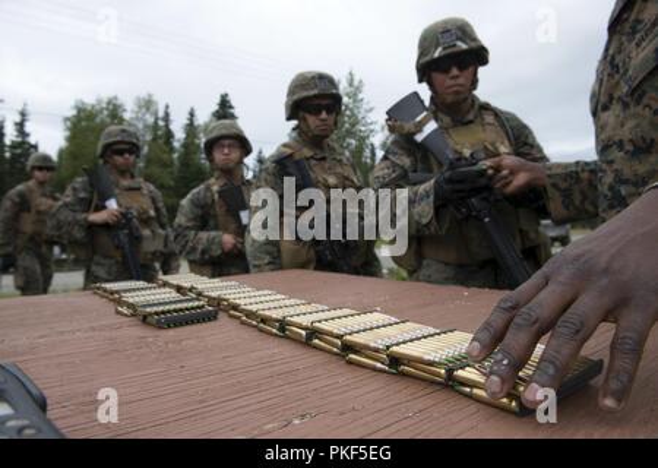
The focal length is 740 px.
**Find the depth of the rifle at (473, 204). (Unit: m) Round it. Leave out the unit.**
2.3

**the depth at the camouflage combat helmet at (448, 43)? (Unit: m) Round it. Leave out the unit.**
2.6

